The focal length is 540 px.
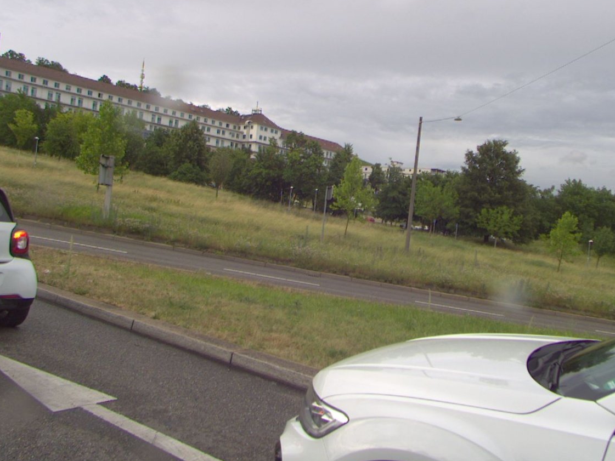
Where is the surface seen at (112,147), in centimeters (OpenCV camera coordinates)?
(-1554, -644, 4404)

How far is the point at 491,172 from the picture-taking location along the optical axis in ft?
241

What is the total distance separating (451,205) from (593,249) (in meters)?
20.7

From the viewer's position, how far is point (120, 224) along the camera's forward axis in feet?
69.1

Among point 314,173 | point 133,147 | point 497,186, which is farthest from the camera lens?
point 314,173

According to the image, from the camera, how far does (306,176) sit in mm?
79381

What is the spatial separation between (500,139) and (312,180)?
27434 millimetres

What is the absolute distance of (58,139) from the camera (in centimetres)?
7468

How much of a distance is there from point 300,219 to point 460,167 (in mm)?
31208

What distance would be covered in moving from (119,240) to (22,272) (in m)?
15.3

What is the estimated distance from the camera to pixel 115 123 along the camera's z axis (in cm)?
4429

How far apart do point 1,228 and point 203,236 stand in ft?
52.5

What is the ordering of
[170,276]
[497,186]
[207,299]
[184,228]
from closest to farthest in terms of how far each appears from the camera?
[207,299] → [170,276] → [184,228] → [497,186]

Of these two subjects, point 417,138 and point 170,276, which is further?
point 417,138

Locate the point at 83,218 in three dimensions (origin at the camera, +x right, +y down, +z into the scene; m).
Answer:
(-8.56, -0.44, 21.19)

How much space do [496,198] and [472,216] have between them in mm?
4607

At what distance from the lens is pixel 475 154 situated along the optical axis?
3055 inches

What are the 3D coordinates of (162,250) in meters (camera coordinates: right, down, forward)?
(-5.23, 0.69, 19.88)

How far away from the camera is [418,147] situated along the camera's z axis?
1667 inches

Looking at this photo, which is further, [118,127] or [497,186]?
[497,186]

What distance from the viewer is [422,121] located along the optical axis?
4237 cm

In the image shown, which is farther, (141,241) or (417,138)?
(417,138)

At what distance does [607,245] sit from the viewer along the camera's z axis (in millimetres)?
68330
